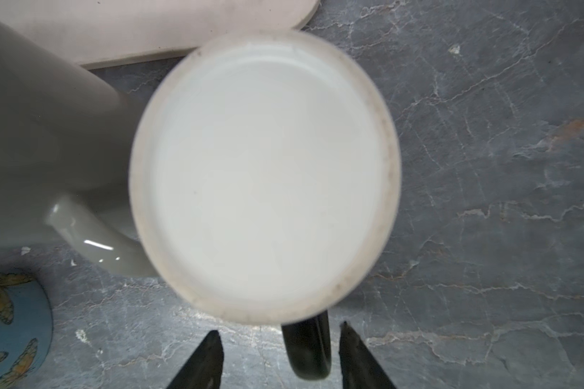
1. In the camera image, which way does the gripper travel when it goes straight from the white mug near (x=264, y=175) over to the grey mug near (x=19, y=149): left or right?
left
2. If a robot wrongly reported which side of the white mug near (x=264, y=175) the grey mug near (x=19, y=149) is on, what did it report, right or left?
right
